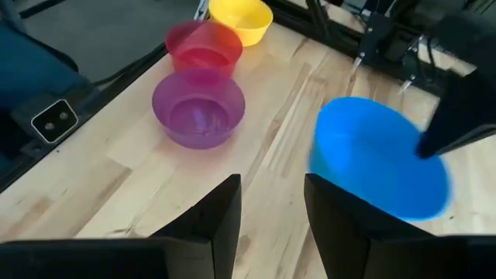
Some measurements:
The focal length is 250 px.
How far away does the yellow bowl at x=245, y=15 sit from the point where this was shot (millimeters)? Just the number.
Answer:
508
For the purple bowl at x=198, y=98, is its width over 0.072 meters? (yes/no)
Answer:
yes
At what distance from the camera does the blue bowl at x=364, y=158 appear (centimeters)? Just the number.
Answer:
24.2
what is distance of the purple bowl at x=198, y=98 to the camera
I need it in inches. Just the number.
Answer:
15.3
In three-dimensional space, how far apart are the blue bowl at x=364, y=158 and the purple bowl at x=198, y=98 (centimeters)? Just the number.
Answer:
25.4
